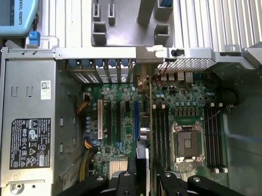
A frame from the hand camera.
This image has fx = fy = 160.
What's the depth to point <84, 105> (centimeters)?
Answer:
About 29.8 centimeters.
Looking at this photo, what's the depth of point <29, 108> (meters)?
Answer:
Its depth is about 0.212 meters.
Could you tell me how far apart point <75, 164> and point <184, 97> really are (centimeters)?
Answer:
My estimate is 27.5 centimeters.
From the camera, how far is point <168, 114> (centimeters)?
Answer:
Approximately 37.0 centimeters.
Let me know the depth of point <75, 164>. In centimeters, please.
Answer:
Roughly 30.1 centimeters from the viewpoint.
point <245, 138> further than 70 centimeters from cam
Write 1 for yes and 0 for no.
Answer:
0
